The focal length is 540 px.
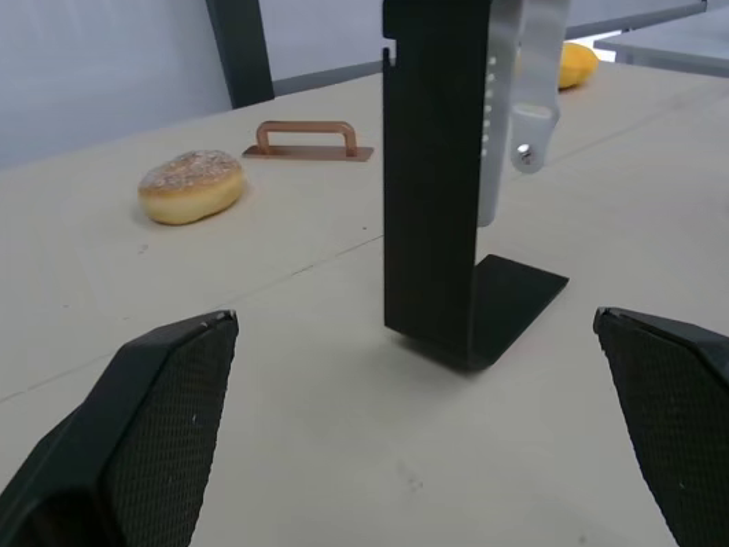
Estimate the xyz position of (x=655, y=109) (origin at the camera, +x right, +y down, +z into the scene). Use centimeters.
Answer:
(32.5, -18.3, 59.6)

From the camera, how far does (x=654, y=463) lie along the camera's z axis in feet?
0.27

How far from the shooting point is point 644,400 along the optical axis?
0.09m

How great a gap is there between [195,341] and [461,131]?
5.63 inches

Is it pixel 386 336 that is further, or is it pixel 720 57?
pixel 720 57

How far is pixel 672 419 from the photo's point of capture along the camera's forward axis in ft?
0.25

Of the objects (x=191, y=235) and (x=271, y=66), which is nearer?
(x=191, y=235)

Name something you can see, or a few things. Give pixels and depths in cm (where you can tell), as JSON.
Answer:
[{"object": "straps", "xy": [516, 103]}, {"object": "stand", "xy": [437, 171], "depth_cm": 21.1}]

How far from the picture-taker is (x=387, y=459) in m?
0.23

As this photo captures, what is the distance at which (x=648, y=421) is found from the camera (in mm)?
83

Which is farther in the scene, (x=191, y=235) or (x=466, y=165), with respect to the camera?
(x=191, y=235)

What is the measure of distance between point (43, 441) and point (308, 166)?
472 millimetres

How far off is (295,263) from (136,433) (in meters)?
0.31

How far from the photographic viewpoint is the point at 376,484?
0.22m

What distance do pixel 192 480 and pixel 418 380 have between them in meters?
0.19

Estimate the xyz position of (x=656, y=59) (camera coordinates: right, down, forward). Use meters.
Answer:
(0.584, -0.426, 1.064)

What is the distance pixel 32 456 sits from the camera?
6.1 cm

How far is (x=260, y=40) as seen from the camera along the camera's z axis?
863 millimetres
